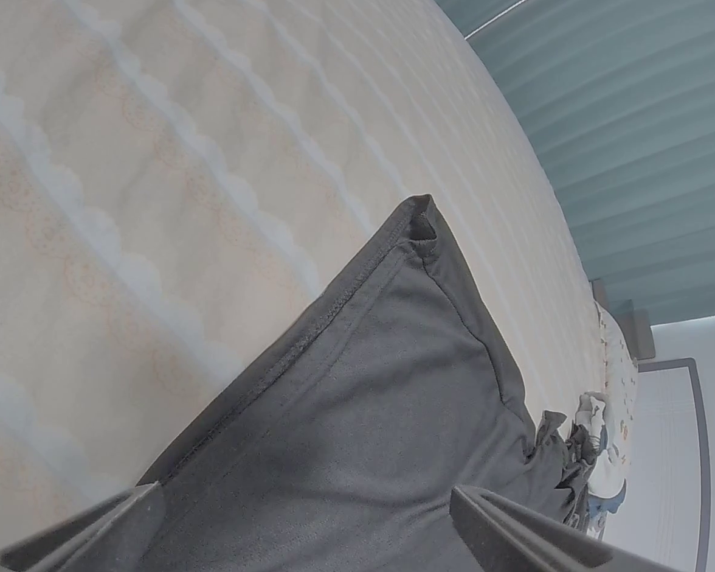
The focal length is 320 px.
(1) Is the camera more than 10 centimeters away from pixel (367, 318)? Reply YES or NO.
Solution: YES
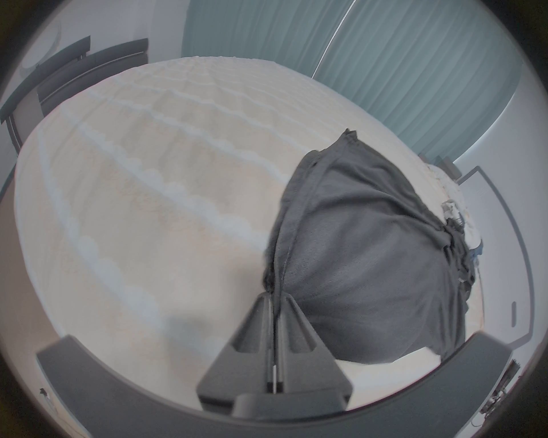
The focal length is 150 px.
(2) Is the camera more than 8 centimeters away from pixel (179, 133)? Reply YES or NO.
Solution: YES
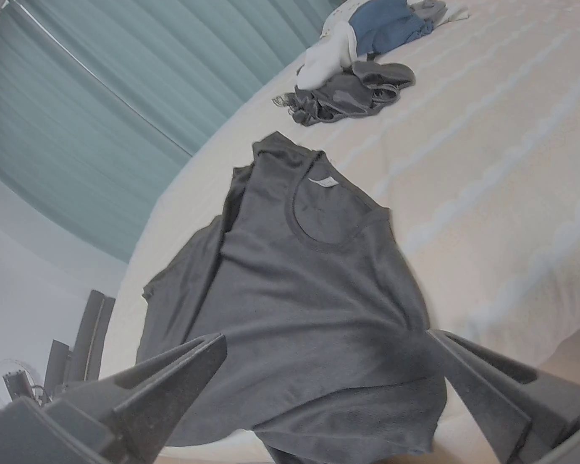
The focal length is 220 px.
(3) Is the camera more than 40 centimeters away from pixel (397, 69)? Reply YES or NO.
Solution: NO
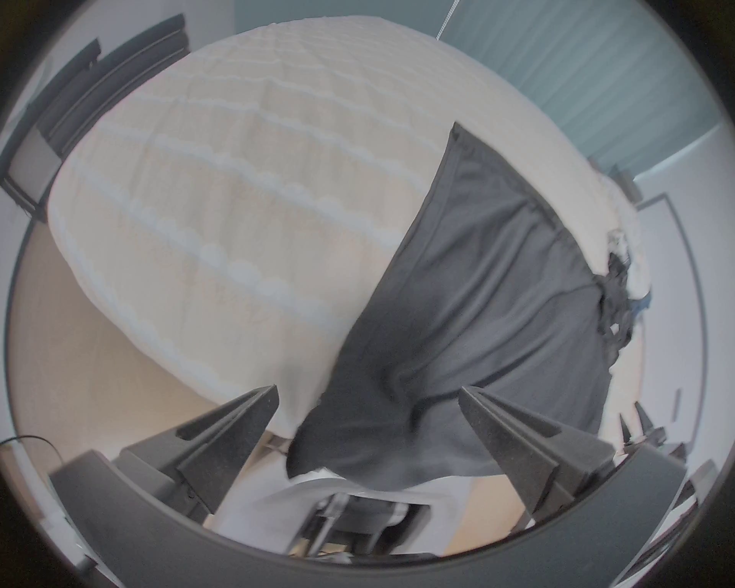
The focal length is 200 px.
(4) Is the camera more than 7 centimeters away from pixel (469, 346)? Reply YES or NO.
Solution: YES
